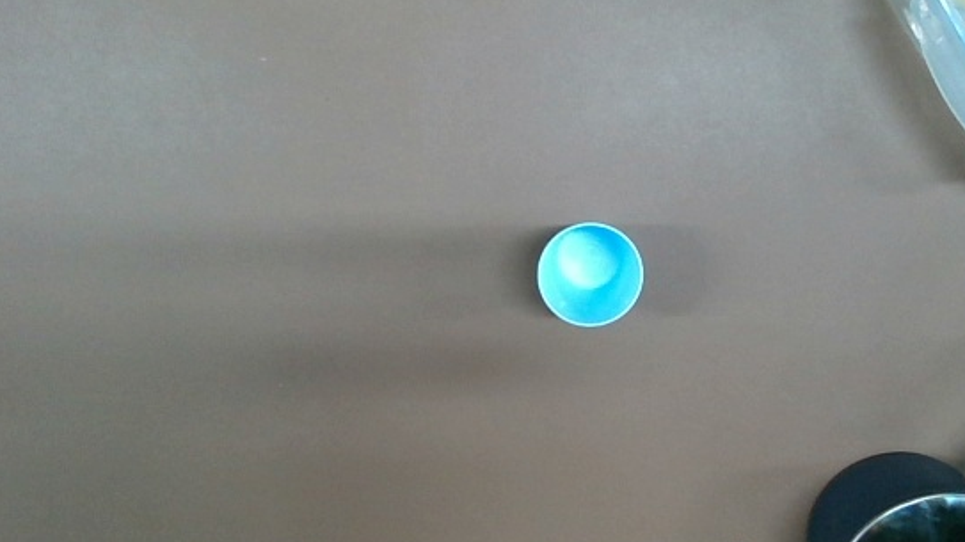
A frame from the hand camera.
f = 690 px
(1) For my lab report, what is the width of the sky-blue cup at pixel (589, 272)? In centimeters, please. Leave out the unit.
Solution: 8.4
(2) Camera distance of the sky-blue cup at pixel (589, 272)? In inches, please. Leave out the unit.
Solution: 22.5
